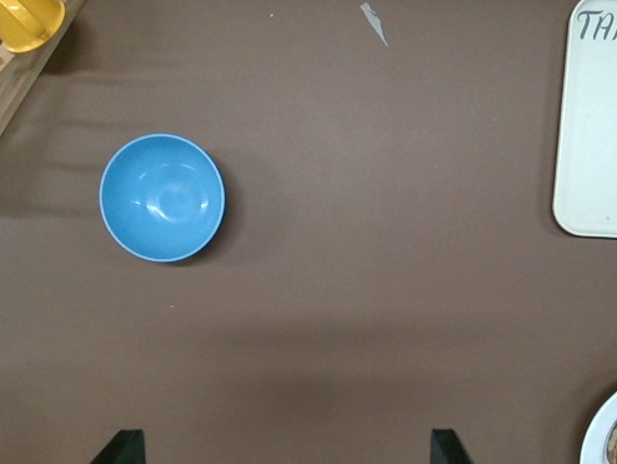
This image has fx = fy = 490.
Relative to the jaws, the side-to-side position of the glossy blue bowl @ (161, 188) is 0.17m left.
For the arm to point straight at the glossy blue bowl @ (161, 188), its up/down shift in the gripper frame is 0.11m up.
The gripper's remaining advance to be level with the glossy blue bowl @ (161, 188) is 0.40m.
